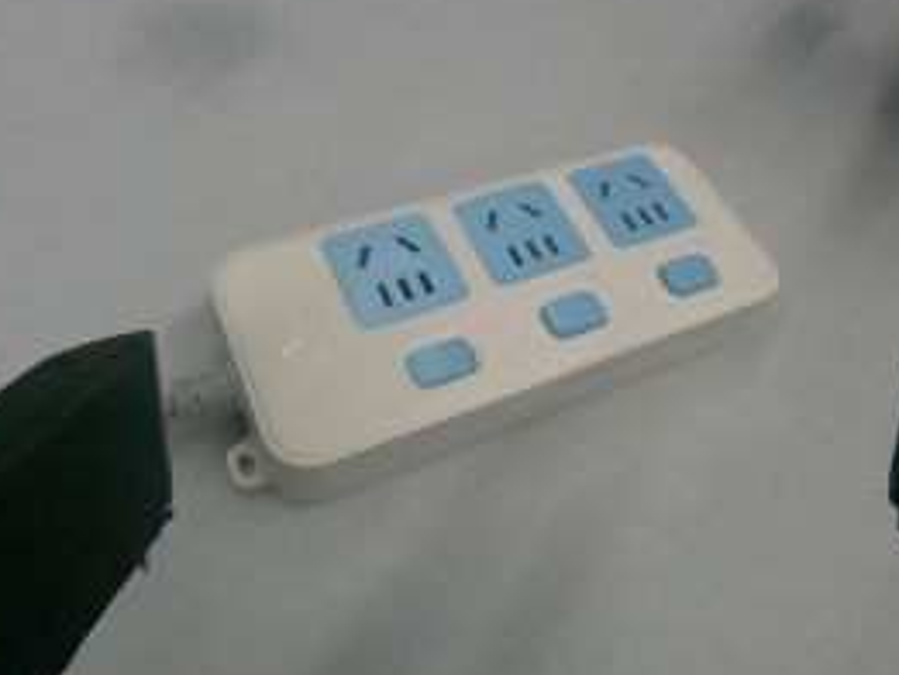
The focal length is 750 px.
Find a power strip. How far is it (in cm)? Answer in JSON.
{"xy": [432, 318], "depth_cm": 20.9}
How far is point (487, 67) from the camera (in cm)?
32.0
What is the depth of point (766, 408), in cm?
24.2
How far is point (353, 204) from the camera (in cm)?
26.7
